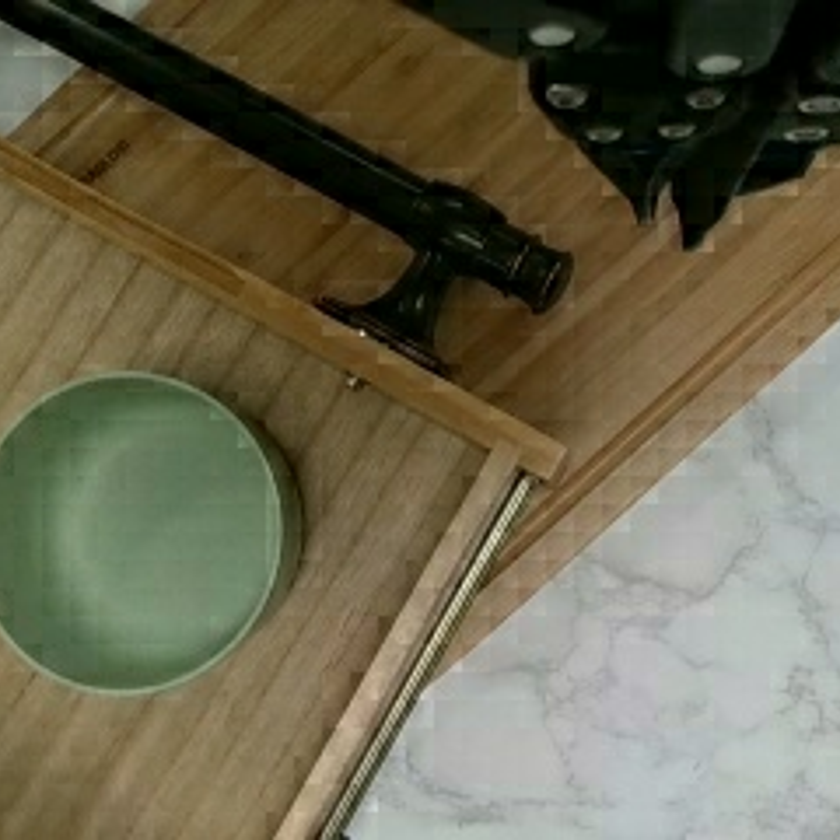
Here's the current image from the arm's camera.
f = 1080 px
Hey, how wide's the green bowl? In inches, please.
about 4.5 inches
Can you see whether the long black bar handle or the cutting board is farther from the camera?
the cutting board
